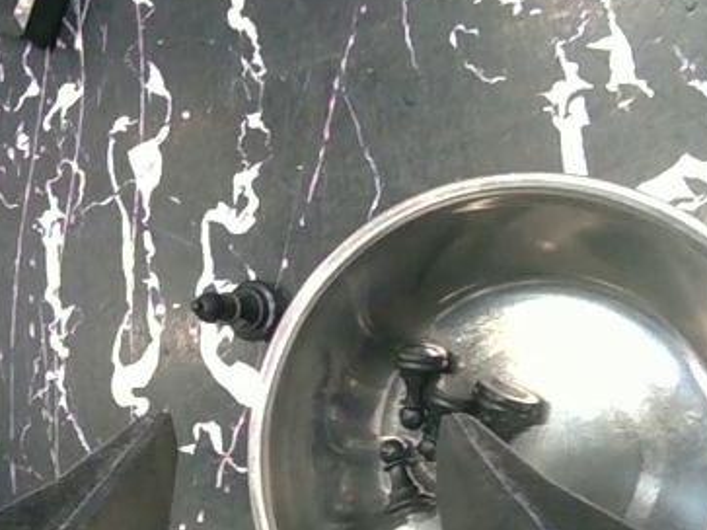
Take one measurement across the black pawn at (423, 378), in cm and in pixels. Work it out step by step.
Actual size ≈ 2.3 cm
Opposite edges: (423, 343), (423, 423)
Size in the image = 423 - 343 = 80 px
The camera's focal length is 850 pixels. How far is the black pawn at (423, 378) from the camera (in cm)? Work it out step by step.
Distance from the camera = focal length · actual size / size in the image = 850 · 2.3 / 80 = 24.4 cm
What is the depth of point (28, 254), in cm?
32.1
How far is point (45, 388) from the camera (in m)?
0.31
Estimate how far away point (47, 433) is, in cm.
31.2
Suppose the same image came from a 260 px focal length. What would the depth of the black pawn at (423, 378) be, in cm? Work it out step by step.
Distance from the camera = focal length · actual size / size in the image = 260 · 2.3 / 80 = 7.5 cm
